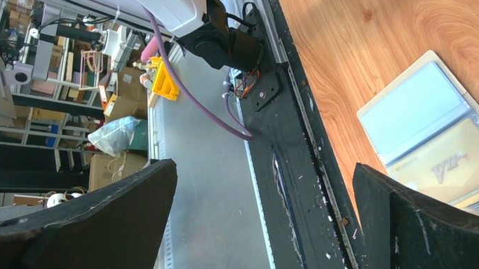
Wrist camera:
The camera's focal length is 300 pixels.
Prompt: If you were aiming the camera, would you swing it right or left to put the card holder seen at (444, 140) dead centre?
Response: Right.

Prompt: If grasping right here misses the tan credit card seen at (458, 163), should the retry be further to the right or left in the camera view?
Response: Right.

